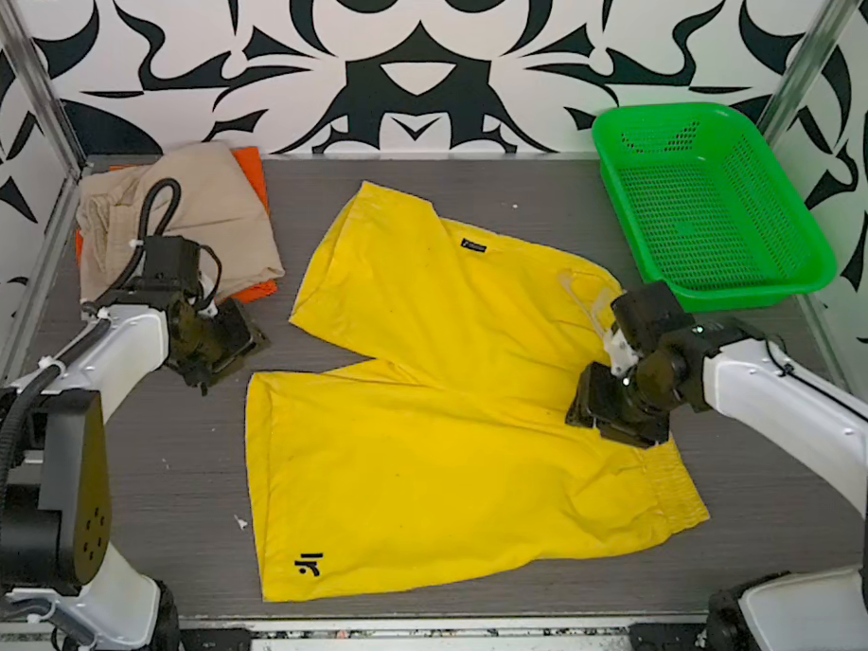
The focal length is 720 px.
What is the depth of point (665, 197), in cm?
118.7
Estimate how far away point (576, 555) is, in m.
0.81
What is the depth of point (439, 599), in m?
0.80
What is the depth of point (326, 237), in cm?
112.6
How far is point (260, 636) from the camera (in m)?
0.79
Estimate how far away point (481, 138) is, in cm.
125.0
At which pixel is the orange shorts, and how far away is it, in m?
(121, 169), 1.156 m
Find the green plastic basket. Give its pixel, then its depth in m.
(712, 217), 1.161 m
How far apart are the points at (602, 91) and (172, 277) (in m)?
0.79
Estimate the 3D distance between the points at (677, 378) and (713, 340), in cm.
4.7
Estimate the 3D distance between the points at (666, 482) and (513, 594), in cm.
22.7
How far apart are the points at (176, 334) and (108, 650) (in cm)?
28.1
